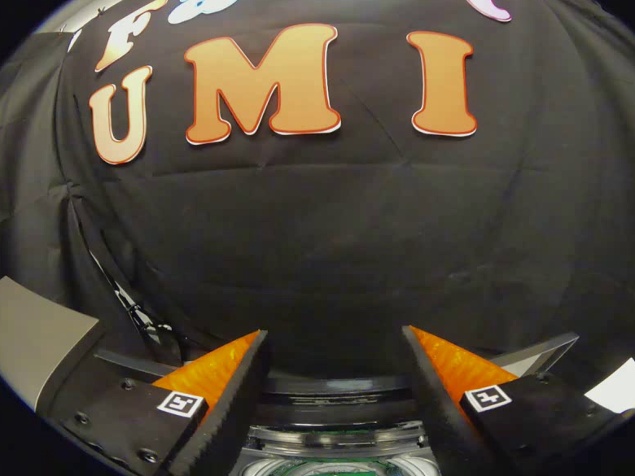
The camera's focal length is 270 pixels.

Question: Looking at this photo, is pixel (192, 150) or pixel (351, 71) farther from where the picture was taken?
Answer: pixel (192, 150)

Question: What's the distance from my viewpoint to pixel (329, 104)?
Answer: approximately 533 millimeters

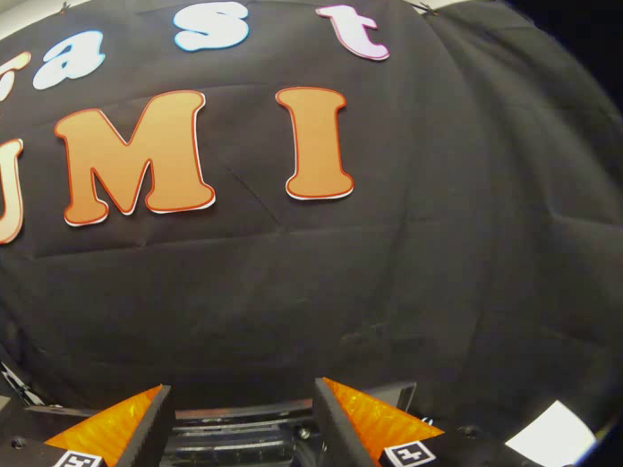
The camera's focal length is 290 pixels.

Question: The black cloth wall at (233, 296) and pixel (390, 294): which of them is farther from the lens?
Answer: pixel (390, 294)

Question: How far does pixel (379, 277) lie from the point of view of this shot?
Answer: approximately 776 millimeters

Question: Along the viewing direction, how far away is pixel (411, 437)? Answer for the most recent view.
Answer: approximately 79 millimeters

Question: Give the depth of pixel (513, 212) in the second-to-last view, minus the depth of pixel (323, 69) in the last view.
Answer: -95 millimeters

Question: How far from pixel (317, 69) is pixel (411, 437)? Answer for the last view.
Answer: approximately 839 millimeters

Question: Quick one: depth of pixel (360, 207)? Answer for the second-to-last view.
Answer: approximately 632 millimeters

